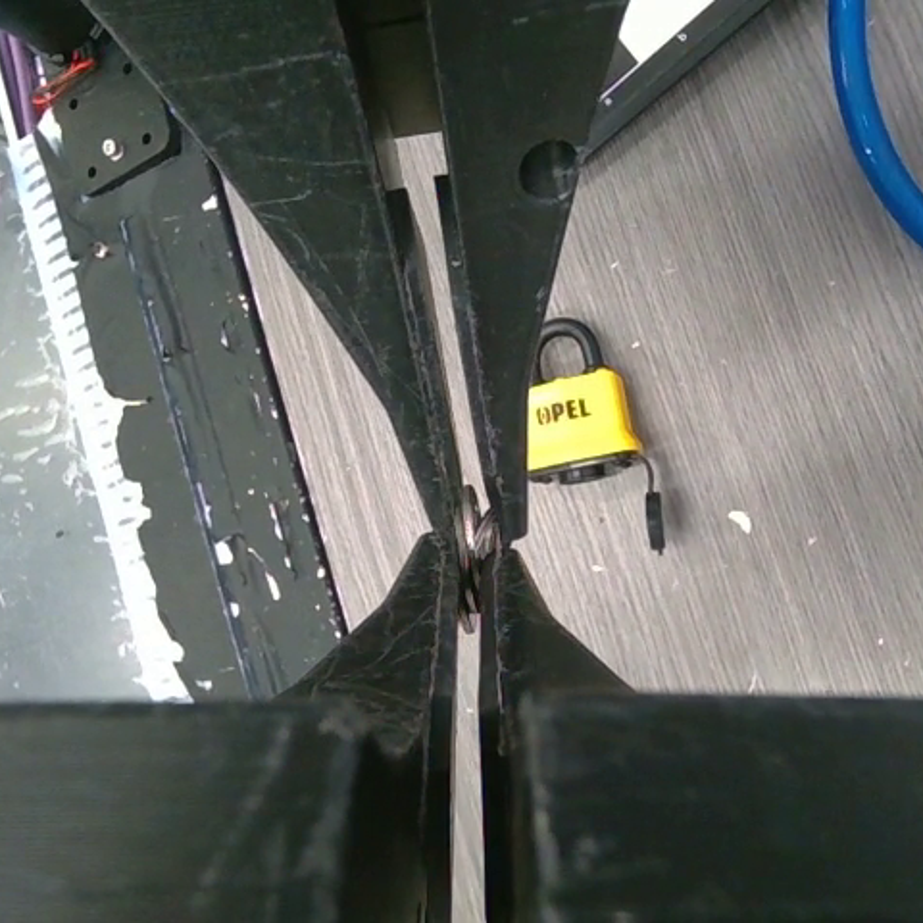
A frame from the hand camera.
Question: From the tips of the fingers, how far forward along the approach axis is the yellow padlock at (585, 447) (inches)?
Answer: Something like 5.1 in.

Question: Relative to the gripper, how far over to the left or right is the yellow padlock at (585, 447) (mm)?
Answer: I'd say 39 mm to the right.

